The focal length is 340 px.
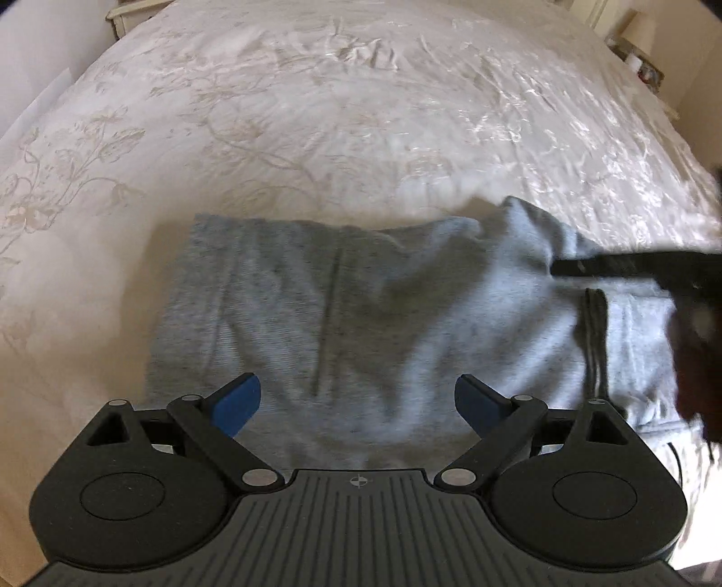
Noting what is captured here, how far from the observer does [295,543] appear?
0.045m

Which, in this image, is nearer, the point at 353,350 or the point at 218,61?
the point at 353,350

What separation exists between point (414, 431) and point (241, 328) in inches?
4.84

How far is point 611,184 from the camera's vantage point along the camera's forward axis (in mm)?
363

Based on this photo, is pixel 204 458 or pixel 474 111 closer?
pixel 204 458

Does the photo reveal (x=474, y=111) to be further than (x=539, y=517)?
Yes

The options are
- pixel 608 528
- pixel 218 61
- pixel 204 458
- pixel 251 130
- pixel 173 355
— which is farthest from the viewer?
pixel 218 61

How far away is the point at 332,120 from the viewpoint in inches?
12.16

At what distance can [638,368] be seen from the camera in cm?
24.3

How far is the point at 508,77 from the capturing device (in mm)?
447

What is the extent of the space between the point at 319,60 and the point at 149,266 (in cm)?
35.2

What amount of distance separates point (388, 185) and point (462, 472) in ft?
0.858

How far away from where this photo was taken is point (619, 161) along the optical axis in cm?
40.8

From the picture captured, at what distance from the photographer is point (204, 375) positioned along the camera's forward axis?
18.4 centimetres

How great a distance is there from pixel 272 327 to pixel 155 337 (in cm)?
7.9

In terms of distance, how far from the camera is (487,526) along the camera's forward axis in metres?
0.047

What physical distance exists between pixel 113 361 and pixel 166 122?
10.10 inches

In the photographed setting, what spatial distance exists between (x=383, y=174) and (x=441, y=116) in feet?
0.455

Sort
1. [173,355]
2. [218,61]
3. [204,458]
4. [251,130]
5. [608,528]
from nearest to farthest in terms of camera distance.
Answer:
[608,528], [204,458], [173,355], [251,130], [218,61]

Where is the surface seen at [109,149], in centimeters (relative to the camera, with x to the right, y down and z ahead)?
(-26.5, -16.5, 25.6)

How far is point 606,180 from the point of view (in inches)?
14.34

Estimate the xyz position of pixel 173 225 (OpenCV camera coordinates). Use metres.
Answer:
(-0.149, -0.065, 0.237)

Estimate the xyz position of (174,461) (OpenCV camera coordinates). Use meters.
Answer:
(-0.041, 0.034, 0.061)
